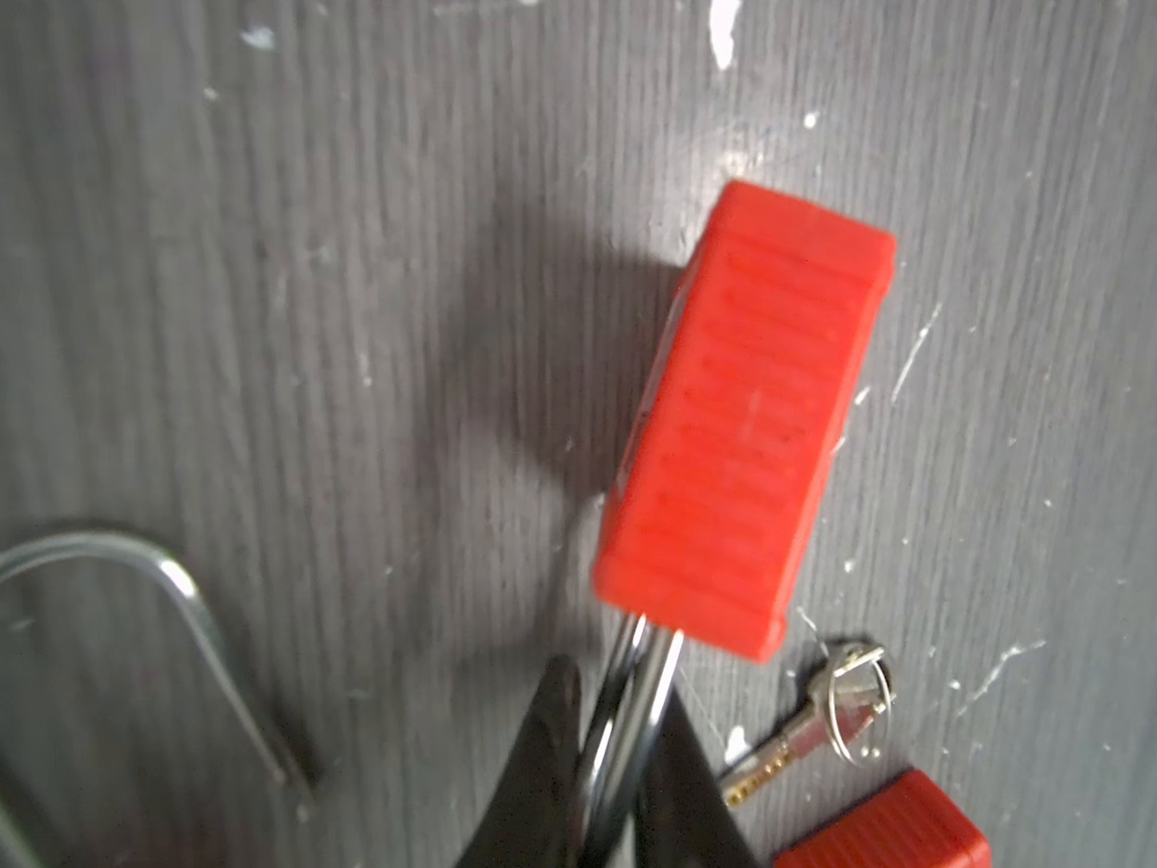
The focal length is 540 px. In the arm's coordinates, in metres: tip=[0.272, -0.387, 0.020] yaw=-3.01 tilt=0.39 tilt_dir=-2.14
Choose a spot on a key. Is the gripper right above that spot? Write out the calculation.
Key: at (847, 705)
Going straight down, the gripper lands at: (586, 656)
Error right in the picture ≈ 0.061 m
Error up in the picture ≈ -0.024 m
Picture right, in the arm's axes = (cos(yaw), sin(yaw)) = (cos(-3.01), sin(-3.01)) = (-0.991, -0.131)
Picture up, in the arm's axes = (-sin(yaw), cos(yaw)) = (0.131, -0.991)
Move = error right · picture right + error up · picture up = 0.061 · (-0.991, -0.131) + (-0.024) · (0.131, -0.991) = (-0.064, 0.016) m
New position = tip + move = (0.272, -0.387) + (-0.064, 0.016) = (0.208, -0.371) m
Length of the move = √((-0.064)² + 0.016²) = 0.066 m
Lined up (within 0.02 m)? 0.066 ≥ 0.02, so no
